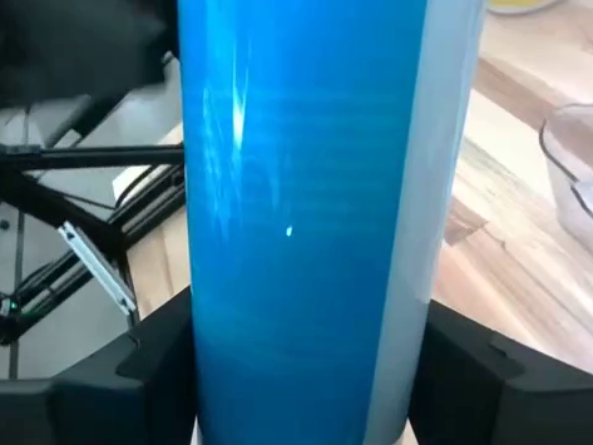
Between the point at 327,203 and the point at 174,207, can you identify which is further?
the point at 174,207

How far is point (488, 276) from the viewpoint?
371 millimetres

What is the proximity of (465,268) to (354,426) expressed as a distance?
0.339 metres

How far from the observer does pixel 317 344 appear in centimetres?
6.8

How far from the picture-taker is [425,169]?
64 millimetres

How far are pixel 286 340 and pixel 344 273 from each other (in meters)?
0.015

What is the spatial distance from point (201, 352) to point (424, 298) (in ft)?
0.140

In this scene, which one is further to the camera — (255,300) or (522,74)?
(522,74)

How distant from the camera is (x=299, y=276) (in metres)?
0.065

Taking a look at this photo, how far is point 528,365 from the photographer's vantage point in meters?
0.065

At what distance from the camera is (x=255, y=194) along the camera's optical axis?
2.46 inches

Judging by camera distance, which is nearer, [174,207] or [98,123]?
[174,207]

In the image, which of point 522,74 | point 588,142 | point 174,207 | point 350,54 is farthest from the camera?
point 174,207

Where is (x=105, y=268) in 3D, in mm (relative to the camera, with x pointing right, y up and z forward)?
(-268, -65, 547)

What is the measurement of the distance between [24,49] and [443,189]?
0.362 ft

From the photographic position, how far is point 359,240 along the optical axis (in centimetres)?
6.4

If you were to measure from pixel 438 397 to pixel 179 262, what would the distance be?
0.512m

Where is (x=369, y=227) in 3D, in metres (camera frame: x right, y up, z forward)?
(0.011, -0.001, 0.063)

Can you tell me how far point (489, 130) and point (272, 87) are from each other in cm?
43.5

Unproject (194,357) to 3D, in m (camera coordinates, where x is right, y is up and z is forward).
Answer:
(-0.020, -0.027, 0.079)

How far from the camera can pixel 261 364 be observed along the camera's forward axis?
0.230ft

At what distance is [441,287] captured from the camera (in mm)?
385

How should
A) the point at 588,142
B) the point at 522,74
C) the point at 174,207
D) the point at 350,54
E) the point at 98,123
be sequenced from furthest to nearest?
the point at 98,123
the point at 174,207
the point at 522,74
the point at 588,142
the point at 350,54
